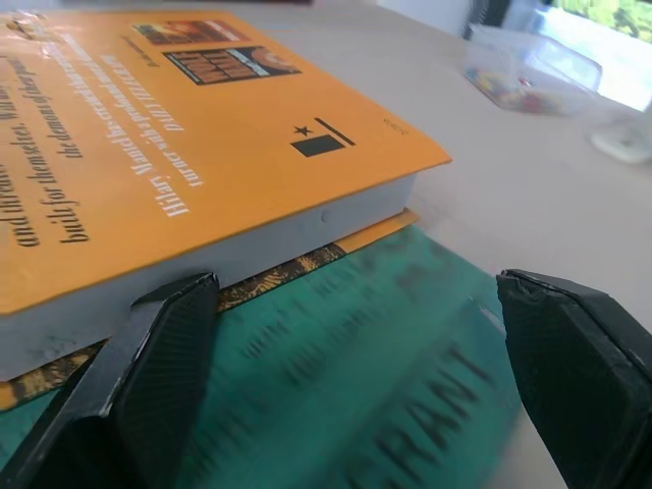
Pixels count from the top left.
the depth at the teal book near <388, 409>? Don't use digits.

Four inches

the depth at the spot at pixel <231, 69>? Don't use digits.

Seven inches

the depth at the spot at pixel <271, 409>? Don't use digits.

Four inches

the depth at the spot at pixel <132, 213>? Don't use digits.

Four inches

